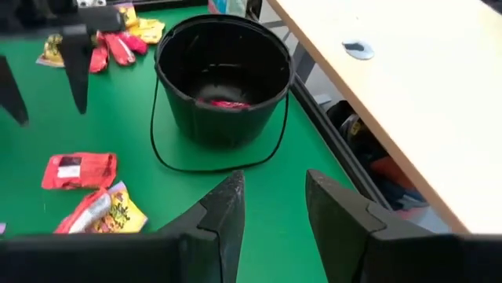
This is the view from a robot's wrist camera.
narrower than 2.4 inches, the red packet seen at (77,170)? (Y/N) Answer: Y
